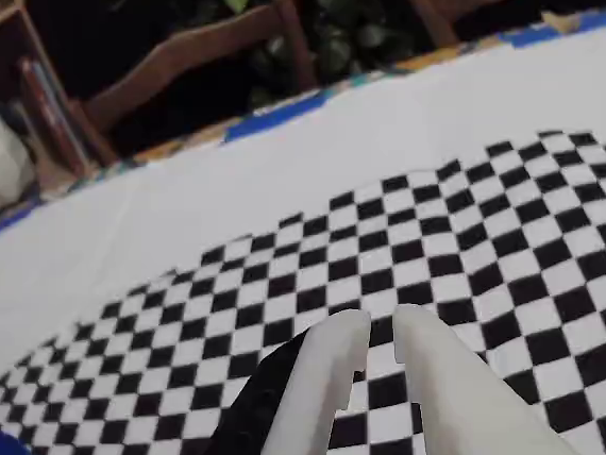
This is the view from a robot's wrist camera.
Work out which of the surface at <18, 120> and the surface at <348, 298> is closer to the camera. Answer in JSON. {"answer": "surface at <348, 298>"}
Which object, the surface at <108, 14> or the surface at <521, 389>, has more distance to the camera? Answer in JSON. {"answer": "surface at <108, 14>"}
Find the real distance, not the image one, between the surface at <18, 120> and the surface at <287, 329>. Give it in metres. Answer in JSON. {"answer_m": 1.237}
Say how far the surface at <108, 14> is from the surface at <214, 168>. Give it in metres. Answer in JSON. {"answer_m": 0.656}
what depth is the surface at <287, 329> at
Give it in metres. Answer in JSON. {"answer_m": 0.332}
